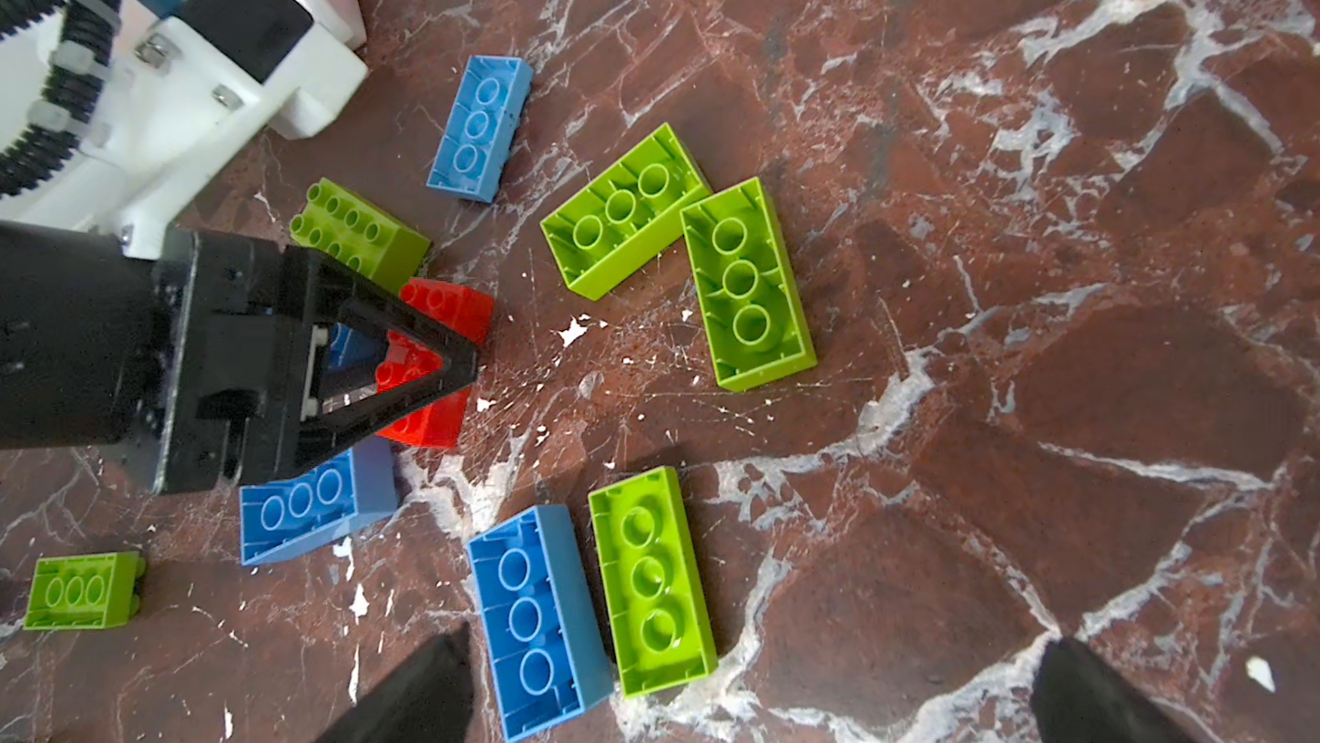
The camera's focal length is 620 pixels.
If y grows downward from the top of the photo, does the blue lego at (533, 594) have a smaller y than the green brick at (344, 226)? no
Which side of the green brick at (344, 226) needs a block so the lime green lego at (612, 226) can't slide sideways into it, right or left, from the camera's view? right
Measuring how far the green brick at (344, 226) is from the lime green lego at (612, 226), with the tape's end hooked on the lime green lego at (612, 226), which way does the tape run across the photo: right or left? left
